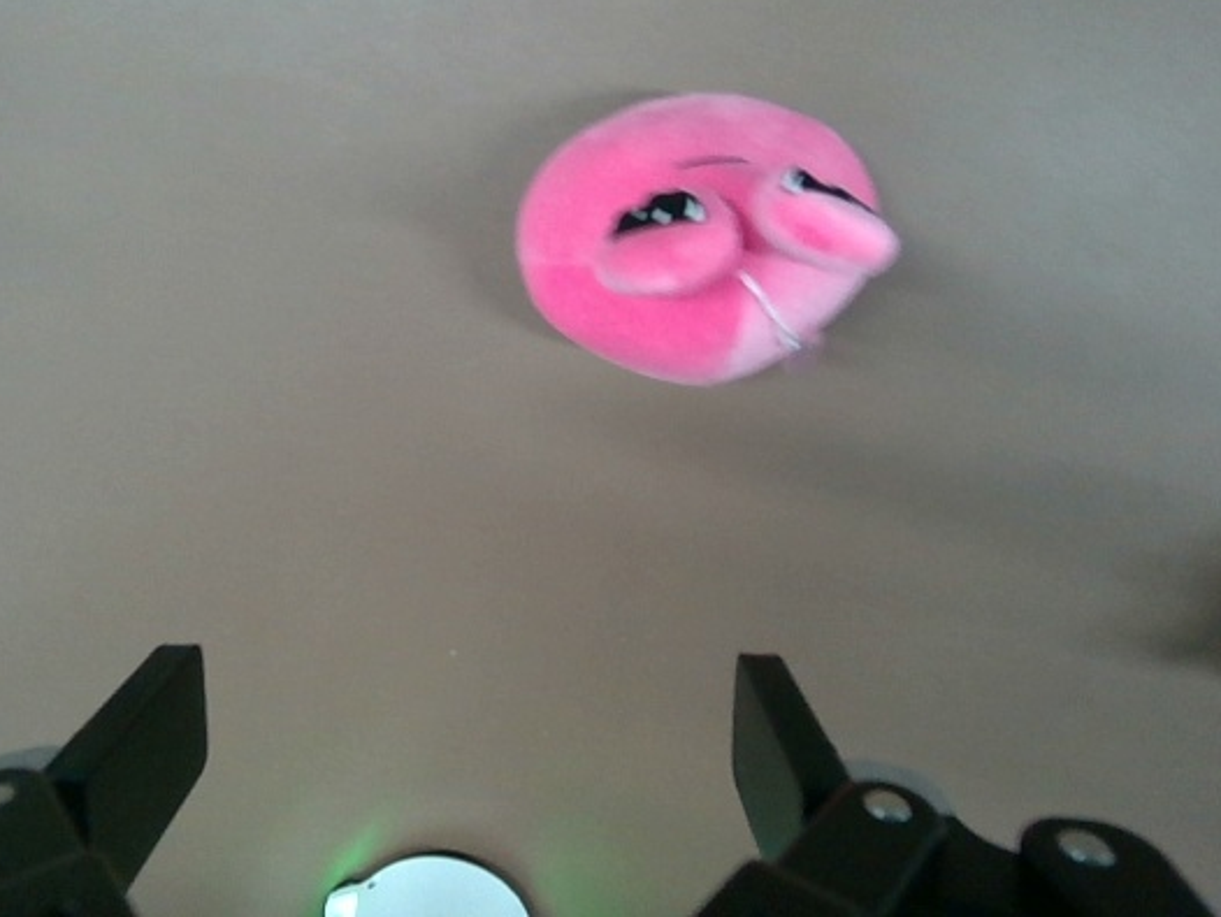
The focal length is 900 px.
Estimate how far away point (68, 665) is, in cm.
65.6
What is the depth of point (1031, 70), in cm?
50.1
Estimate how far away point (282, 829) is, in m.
0.679
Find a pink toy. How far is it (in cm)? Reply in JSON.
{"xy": [702, 237], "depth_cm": 36.6}
